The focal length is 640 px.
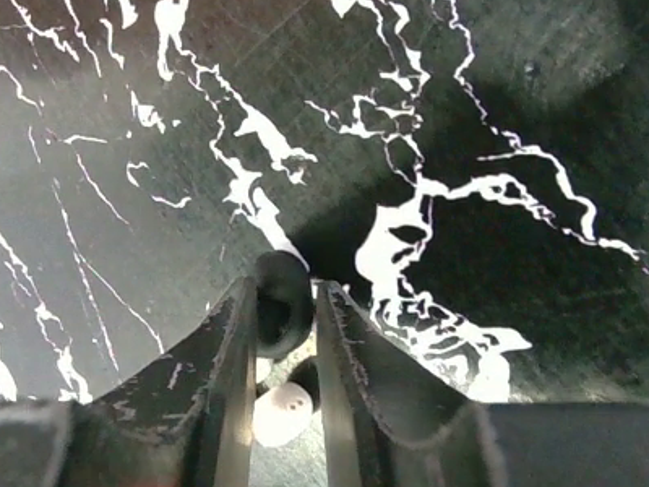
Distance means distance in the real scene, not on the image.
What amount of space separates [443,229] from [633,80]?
0.151ft

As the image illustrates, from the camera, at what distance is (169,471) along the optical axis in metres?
0.065

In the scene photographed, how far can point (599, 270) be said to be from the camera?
12.6 cm

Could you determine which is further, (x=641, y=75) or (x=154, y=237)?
(x=154, y=237)

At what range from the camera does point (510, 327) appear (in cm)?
13.8

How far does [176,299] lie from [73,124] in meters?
0.060

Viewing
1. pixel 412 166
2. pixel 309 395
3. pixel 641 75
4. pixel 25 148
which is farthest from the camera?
pixel 25 148

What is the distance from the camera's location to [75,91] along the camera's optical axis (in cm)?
17.7

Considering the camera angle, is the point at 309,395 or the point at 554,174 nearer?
the point at 554,174

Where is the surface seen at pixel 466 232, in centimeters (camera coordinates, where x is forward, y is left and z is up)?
(13.6, -3.0, 0.2)

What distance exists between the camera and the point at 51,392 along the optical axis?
224 mm

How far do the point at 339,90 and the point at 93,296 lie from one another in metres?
0.109

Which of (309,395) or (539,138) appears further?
(309,395)

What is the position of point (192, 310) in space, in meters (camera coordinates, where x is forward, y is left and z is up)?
(0.180, 0.038, -0.019)

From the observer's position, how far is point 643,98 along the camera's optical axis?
11.4 cm

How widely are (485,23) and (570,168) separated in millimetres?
32

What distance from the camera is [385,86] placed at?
135 mm

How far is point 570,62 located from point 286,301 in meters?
0.081

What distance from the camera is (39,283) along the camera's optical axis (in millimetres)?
210

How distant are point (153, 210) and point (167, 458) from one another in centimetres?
12.1

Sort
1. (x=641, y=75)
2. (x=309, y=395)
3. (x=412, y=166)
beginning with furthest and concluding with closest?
(x=309, y=395) → (x=412, y=166) → (x=641, y=75)

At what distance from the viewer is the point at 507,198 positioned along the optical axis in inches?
5.11

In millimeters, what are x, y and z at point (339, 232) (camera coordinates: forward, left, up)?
(150, -3, 3)
